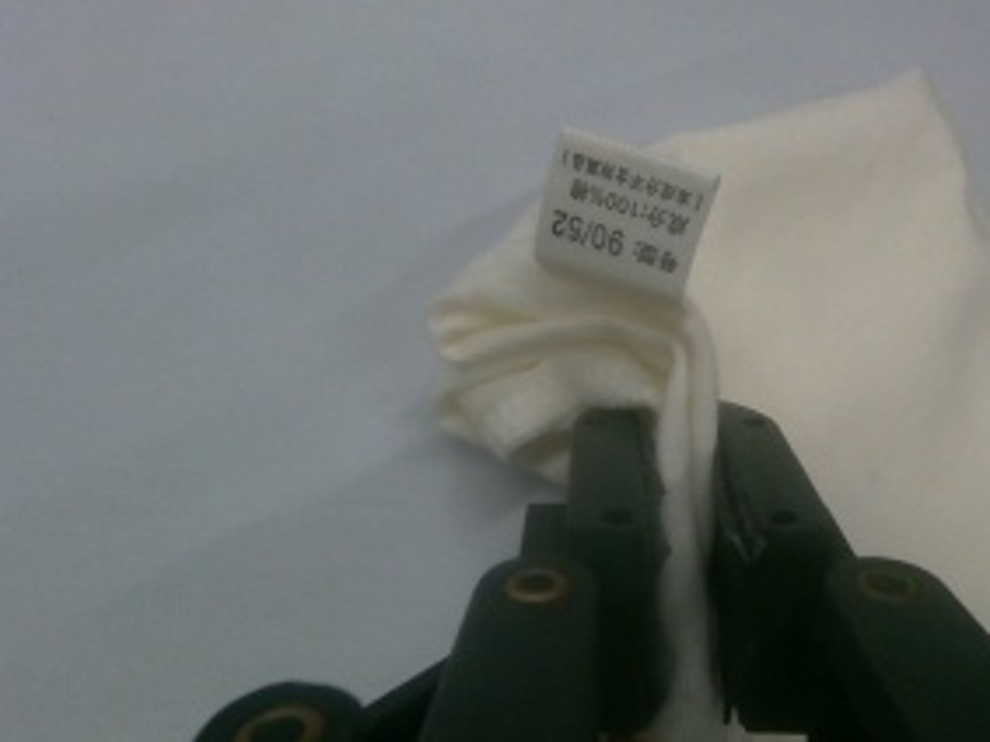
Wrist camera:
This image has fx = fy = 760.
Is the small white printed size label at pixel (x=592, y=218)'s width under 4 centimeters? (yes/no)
yes
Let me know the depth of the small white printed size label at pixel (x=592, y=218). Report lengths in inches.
Roughly 3.4 inches.
